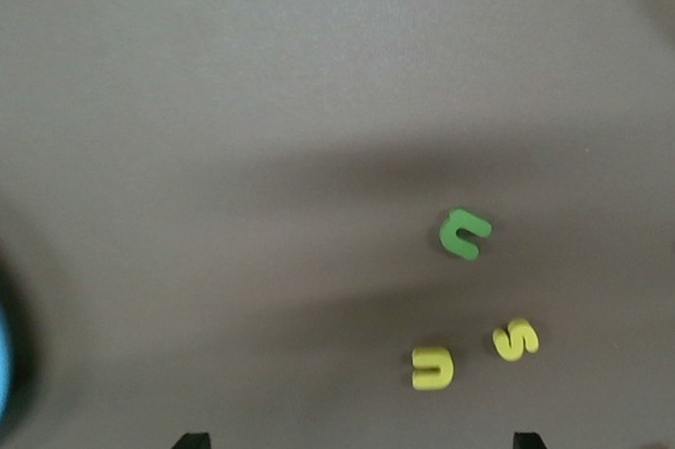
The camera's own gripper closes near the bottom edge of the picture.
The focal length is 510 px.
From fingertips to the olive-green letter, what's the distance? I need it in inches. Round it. 6 inches
